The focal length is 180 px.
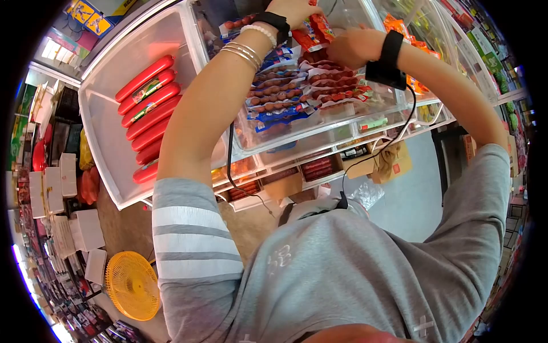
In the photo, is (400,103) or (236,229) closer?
(400,103)

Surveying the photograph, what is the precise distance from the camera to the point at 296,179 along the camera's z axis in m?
0.917

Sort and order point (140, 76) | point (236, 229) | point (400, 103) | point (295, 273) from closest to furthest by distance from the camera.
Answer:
1. point (295, 273)
2. point (400, 103)
3. point (140, 76)
4. point (236, 229)

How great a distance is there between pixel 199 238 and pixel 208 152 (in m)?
0.092

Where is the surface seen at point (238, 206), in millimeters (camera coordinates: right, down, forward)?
(-206, 174, 1021)

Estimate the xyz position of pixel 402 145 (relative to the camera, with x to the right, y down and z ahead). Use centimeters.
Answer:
(96.3, -23.0, 102.4)

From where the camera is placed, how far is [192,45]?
184 mm

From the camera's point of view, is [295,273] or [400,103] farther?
[400,103]

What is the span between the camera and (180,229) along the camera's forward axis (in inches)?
5.65

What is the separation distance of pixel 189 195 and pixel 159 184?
0.036 meters

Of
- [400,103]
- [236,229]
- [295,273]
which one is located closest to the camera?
[295,273]

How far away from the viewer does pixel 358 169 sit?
0.897m

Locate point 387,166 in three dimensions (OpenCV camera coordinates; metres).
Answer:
(0.779, -0.072, 1.015)

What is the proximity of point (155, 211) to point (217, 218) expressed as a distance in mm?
70

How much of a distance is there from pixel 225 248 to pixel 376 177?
3.805 feet

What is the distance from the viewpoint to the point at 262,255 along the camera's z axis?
0.823 feet

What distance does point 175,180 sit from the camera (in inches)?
6.22

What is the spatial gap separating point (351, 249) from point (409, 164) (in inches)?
52.64

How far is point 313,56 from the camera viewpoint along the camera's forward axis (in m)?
0.303

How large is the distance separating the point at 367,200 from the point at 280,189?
84.3 cm

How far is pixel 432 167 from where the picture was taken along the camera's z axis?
114.4cm

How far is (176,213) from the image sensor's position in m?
0.149
